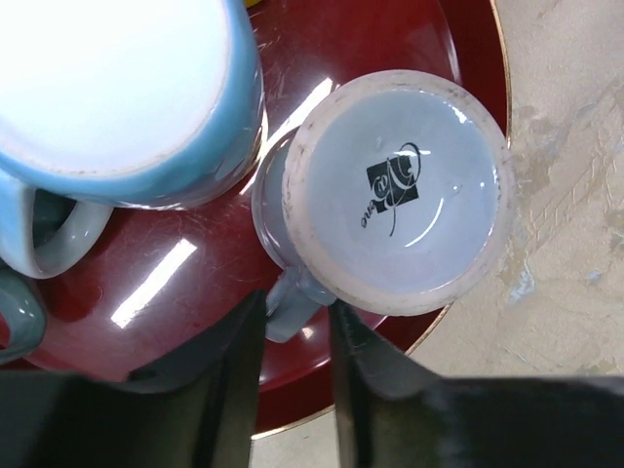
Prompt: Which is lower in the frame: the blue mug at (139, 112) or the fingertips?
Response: The fingertips.

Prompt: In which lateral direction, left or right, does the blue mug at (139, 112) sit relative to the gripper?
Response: Left.

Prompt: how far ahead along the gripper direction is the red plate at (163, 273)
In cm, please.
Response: 3.1cm.

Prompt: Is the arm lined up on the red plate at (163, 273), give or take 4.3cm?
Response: Nope.

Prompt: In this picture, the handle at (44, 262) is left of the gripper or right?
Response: Left.

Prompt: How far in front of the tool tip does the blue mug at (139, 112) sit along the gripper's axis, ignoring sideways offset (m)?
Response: 0.007m.

